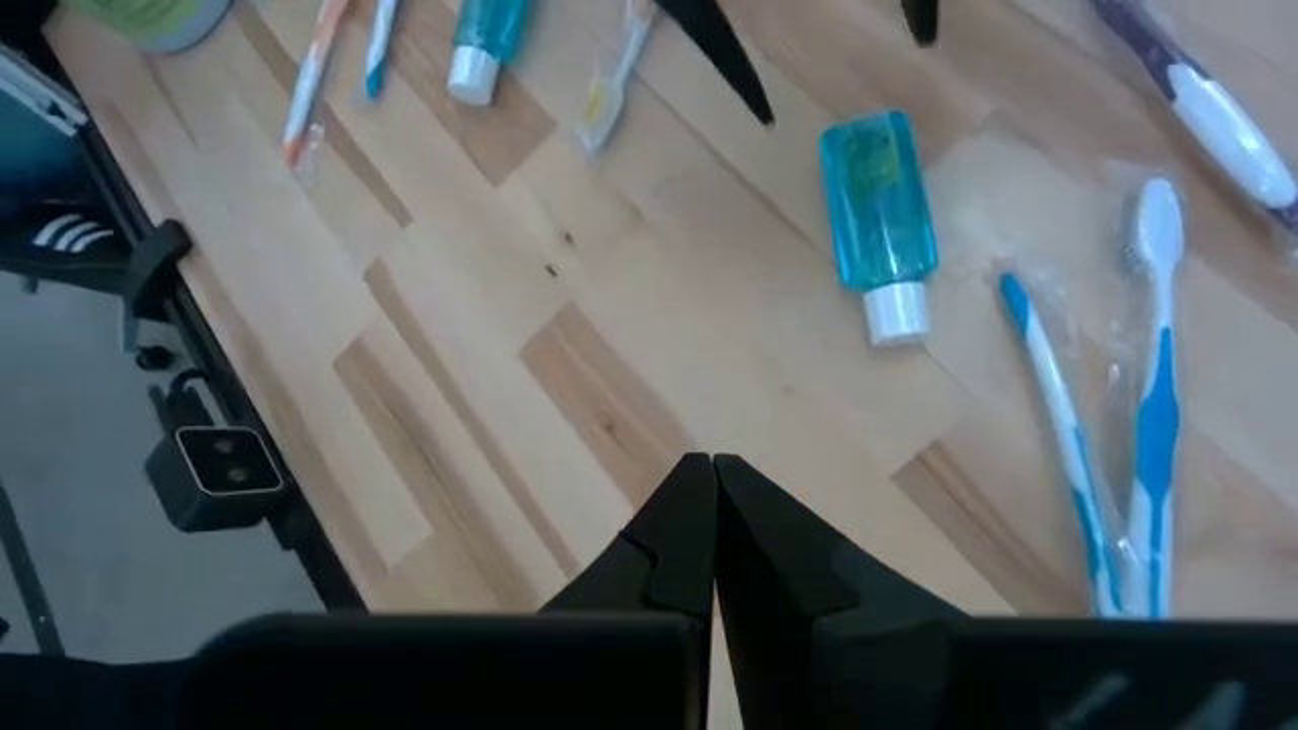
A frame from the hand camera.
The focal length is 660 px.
Question: Quick one: is the white cap at [895, 303] under 0.8 centimetres wide?
Answer: Nope

